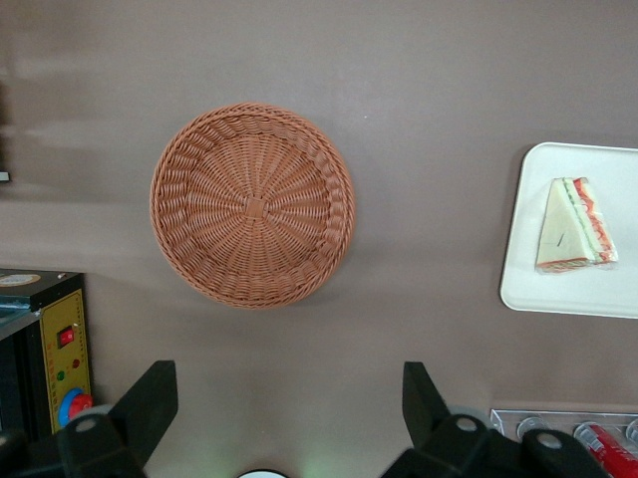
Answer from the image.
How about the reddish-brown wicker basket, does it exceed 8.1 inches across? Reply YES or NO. YES.
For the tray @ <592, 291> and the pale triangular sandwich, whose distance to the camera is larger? tray
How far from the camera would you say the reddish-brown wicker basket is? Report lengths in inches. 23.0
